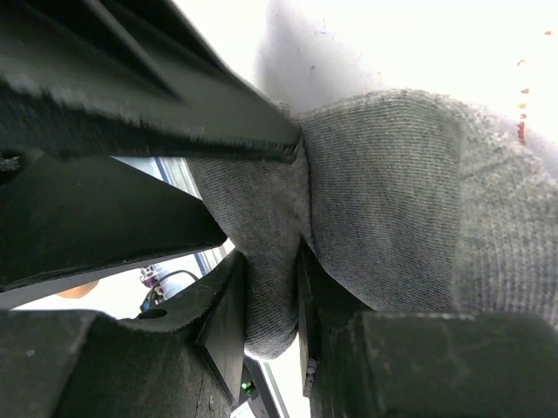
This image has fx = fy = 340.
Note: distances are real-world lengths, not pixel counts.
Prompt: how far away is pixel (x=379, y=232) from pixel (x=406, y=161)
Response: 2.7 cm

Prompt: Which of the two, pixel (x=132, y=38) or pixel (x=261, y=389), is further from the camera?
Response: Pixel (x=261, y=389)

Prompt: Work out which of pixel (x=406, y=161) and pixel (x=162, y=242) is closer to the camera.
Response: Pixel (x=406, y=161)

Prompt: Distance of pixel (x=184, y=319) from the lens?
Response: 7.1 cm

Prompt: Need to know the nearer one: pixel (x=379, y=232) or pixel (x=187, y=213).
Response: Pixel (x=379, y=232)

